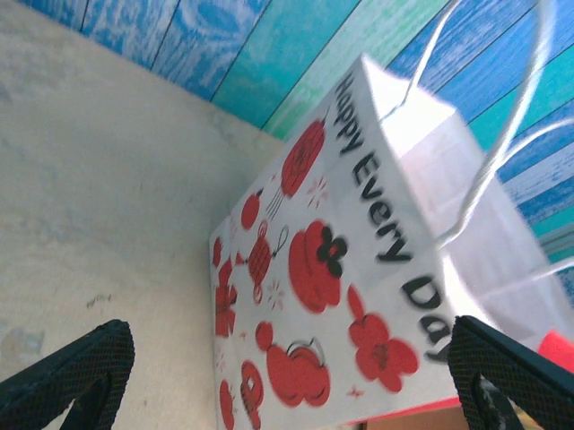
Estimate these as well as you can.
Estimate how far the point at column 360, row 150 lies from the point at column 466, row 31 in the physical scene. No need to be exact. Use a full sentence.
As the crow flies, the point at column 466, row 31 to the point at column 360, row 150 is 16 in.

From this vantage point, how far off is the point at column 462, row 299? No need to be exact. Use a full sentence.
Along the camera's viewing axis, the point at column 462, row 299 is 6 in out.

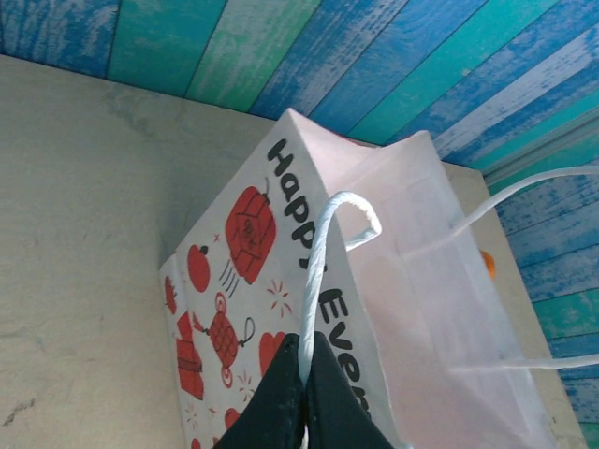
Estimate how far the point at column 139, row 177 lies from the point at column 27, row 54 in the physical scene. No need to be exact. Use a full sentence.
As the crow flies, the point at column 27, row 54 to the point at column 139, row 177 is 7 in.

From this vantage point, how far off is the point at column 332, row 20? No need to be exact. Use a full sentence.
Along the camera's viewing axis, the point at column 332, row 20 is 17 in out.

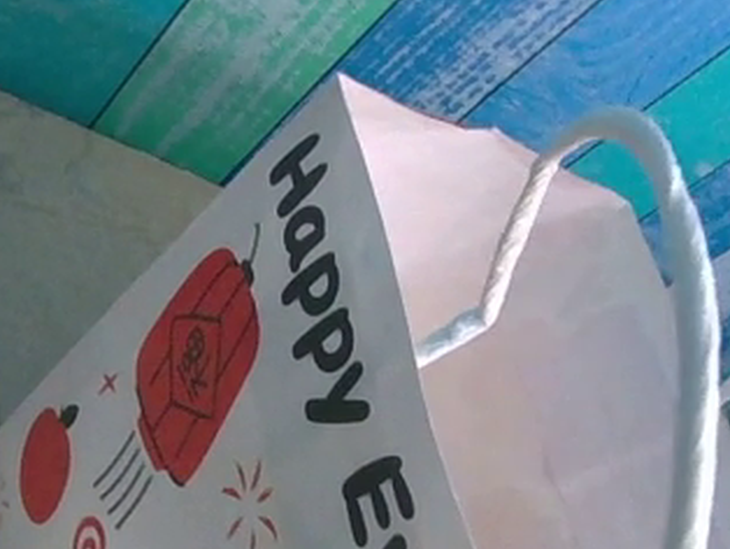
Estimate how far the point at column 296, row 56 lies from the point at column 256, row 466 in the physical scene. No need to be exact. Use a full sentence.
As the crow flies, the point at column 256, row 466 to the point at column 296, row 56 is 14 in.

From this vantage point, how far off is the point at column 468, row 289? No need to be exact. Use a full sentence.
Along the camera's viewing axis, the point at column 468, row 289 is 11 in out.

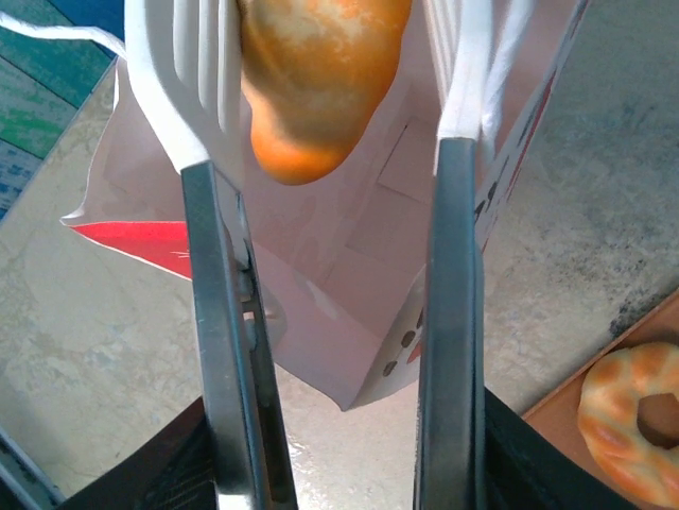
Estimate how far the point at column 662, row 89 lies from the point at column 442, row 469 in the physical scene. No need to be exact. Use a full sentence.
As the crow flies, the point at column 442, row 469 to the point at column 662, row 89 is 16 in.

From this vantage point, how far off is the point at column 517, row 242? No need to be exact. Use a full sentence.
Along the camera's viewing axis, the point at column 517, row 242 is 14 in out.

